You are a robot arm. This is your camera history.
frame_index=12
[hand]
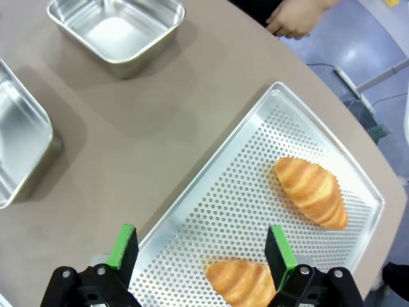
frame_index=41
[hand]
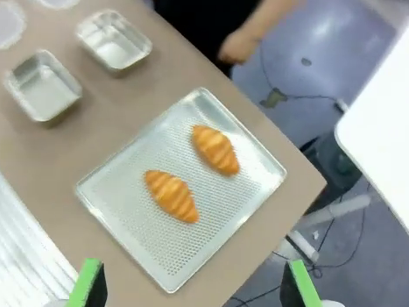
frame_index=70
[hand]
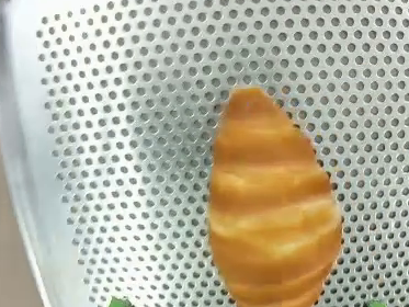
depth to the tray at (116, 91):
212 mm
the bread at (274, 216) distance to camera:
176 mm
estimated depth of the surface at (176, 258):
232 mm
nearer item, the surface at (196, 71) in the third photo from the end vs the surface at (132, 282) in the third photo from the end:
the surface at (132, 282) in the third photo from the end
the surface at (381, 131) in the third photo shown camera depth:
205 mm
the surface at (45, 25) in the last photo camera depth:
206 mm
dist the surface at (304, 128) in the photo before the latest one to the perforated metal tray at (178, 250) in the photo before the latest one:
1532 mm
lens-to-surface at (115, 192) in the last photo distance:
228 mm
